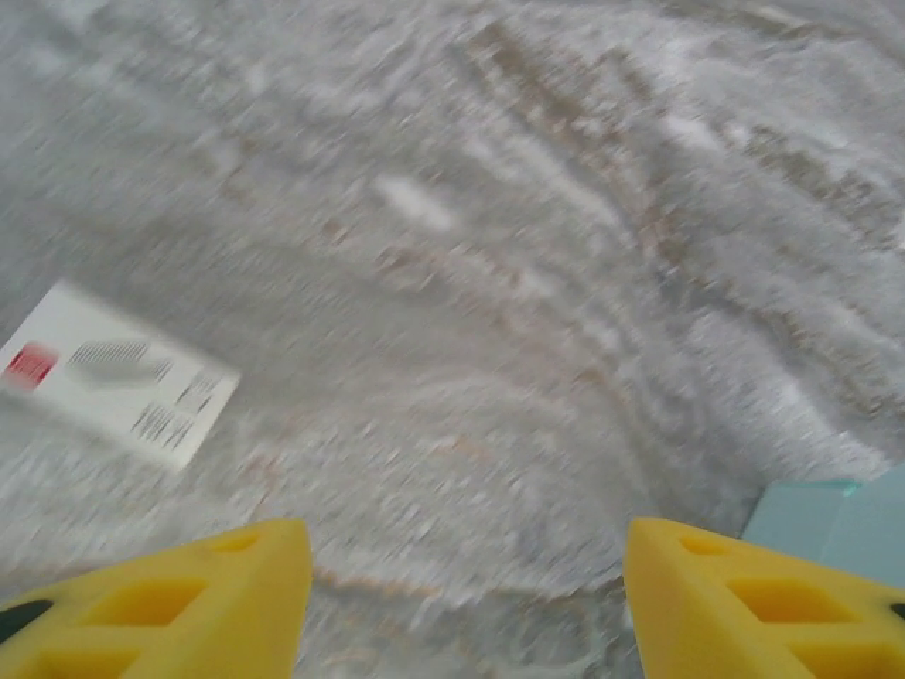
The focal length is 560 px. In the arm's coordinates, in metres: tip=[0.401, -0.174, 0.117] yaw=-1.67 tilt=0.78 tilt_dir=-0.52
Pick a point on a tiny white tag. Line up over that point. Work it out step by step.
Tiny white tag: pixel (79, 360)
Spot straight below the gripper: (354, 515)
Error right in the image ~ -0.081 m
Error up in the image ~ 0.043 m
Image right, in the arm's axes = (cos(yaw), sin(yaw)) = (cos(-1.67), sin(-1.67)) = (-0.099, -0.995)
Image up, in the arm's axes = (-sin(yaw), cos(yaw)) = (0.995, -0.099)
Move = error right * image right + error up * image up = -0.081 * (-0.099, -0.995) + 0.043 * (0.995, -0.099) = (0.051, 0.076) m
Target = tip + move = (0.401, -0.174) + (0.051, 0.076) = (0.452, -0.098) m
Distance to move = sqrt(0.051**2 + 0.076**2) = 0.092 m
Lined up to begin with (within 0.02 m)? 0.092 >= 0.02, so no
